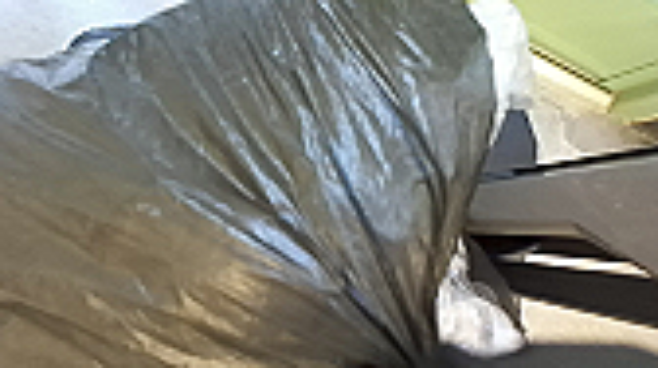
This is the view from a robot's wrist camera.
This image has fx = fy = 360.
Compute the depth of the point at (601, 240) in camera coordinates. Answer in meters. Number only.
0.181

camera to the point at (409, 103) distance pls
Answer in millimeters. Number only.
131

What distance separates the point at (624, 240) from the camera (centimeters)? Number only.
16.7

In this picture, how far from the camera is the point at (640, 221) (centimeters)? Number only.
15.8

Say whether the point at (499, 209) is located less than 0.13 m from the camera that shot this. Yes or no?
No.

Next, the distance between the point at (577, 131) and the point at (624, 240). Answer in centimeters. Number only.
107.2

